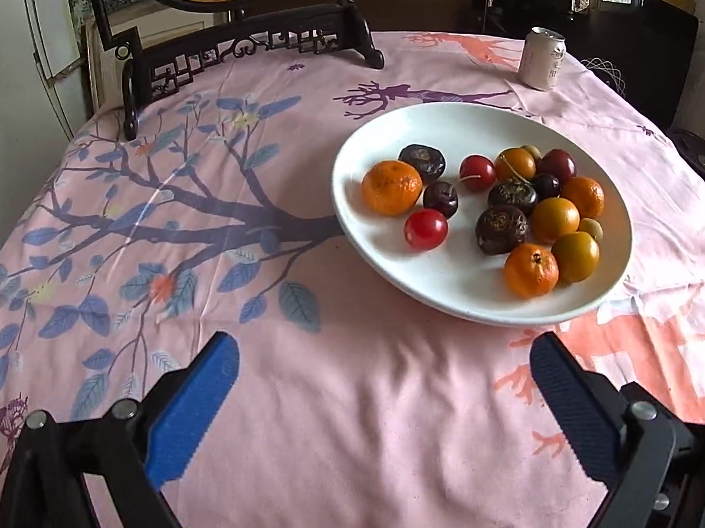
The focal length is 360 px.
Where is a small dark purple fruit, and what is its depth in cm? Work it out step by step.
Location: (440, 195)
Endpoints: (425, 189), (458, 206)
Apparent span = sqrt((458 - 425)^2 + (206 - 189)^2) = 37 px
Real span ≈ 2.8 cm
Distance from the camera = focal length * real span / apparent span = 360 * 2.8 / 37 = 27.2 cm
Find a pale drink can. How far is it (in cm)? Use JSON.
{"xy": [545, 46], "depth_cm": 44.1}
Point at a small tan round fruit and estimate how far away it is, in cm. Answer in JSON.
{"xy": [574, 251], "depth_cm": 22.7}
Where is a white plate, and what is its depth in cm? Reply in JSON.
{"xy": [453, 278], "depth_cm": 24.6}
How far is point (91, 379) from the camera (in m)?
0.178
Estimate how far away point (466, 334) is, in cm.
22.5
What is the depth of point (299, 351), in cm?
21.3
